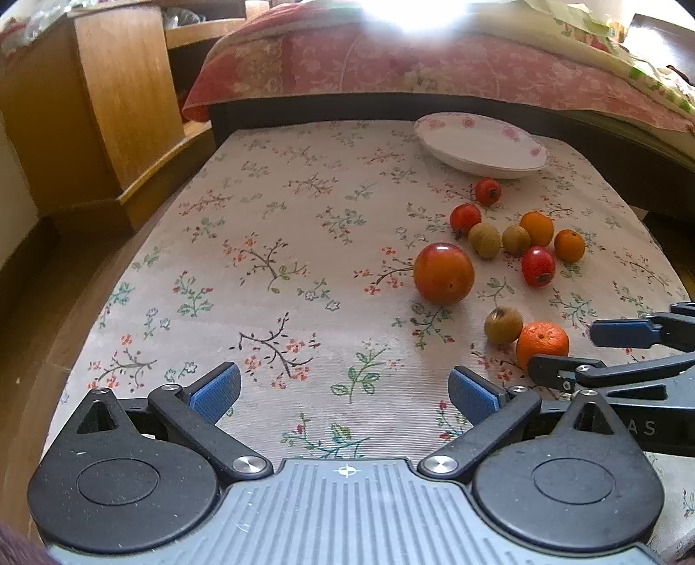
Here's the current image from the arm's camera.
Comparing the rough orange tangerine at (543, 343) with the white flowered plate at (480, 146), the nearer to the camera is the rough orange tangerine.
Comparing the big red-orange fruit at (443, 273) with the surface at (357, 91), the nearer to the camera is the big red-orange fruit at (443, 273).
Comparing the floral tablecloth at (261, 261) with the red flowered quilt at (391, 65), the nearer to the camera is the floral tablecloth.
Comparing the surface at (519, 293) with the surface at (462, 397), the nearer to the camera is the surface at (462, 397).
